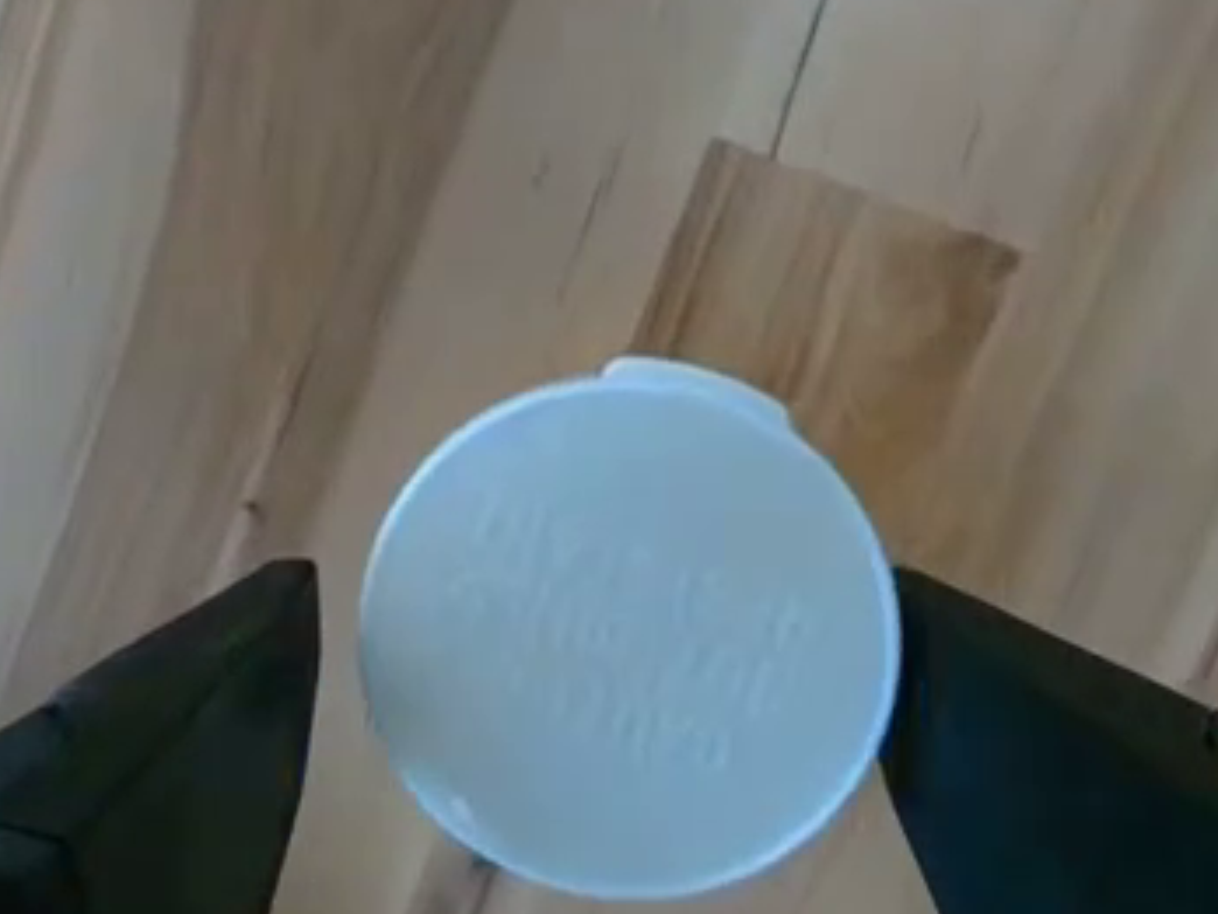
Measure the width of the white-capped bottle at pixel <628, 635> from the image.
4.3 cm.
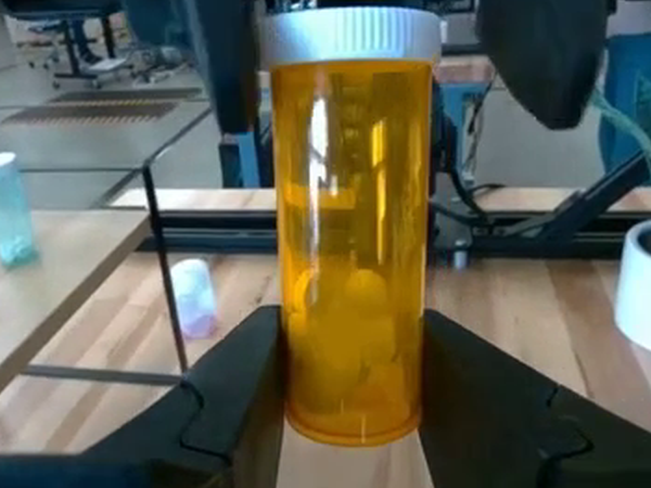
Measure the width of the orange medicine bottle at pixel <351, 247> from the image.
2.3 cm.
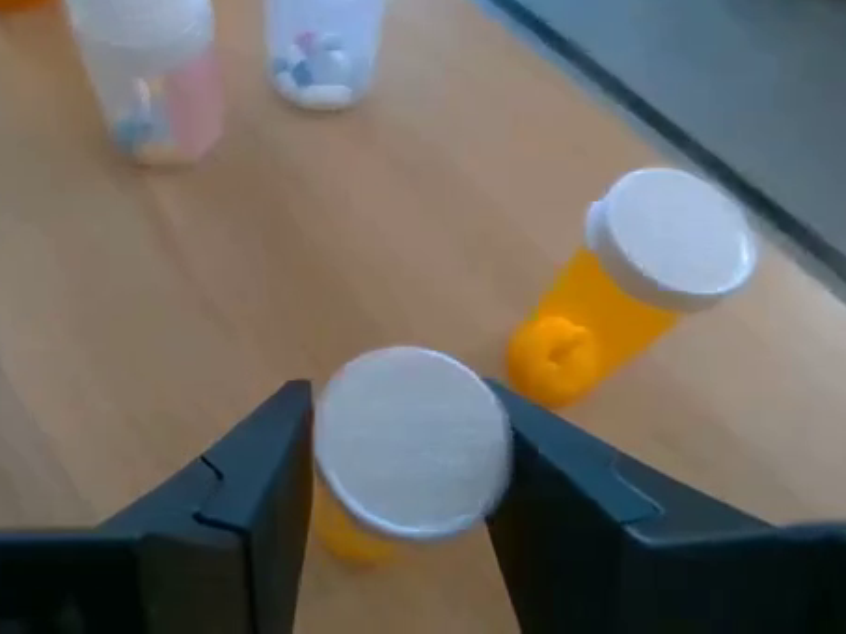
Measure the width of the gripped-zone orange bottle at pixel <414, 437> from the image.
2.6 cm.
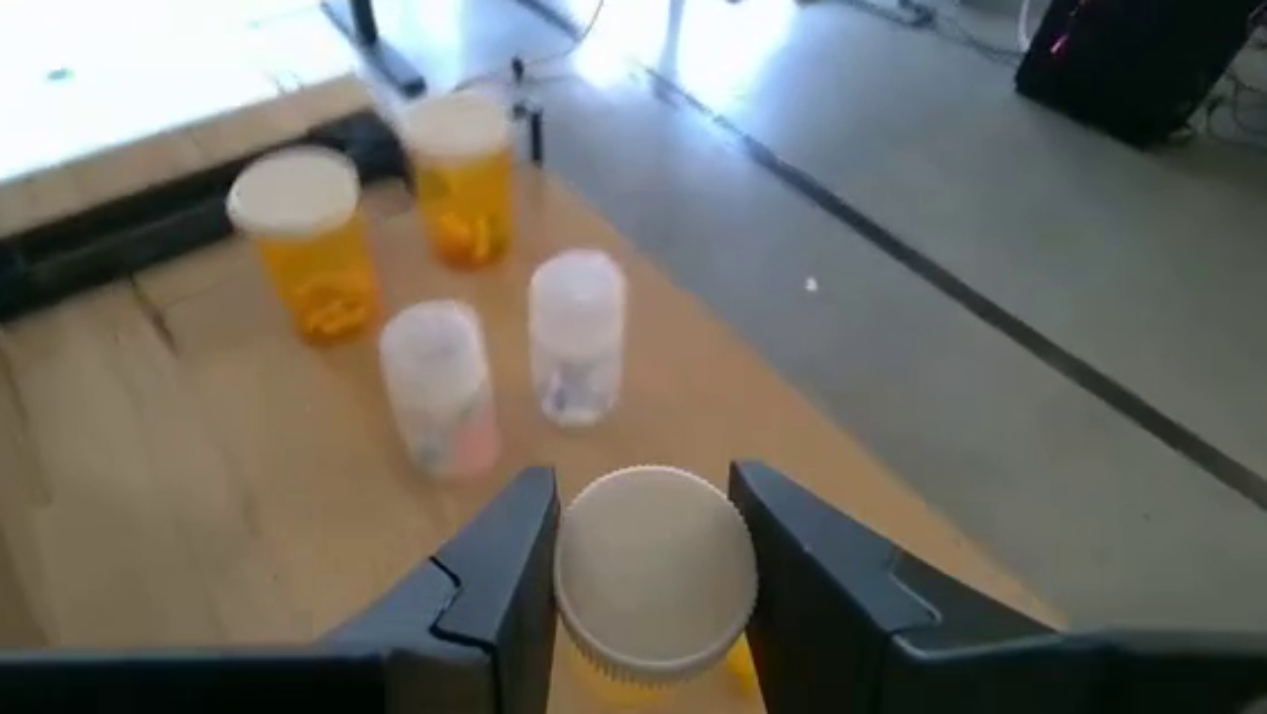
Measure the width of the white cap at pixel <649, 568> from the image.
2.5 cm.
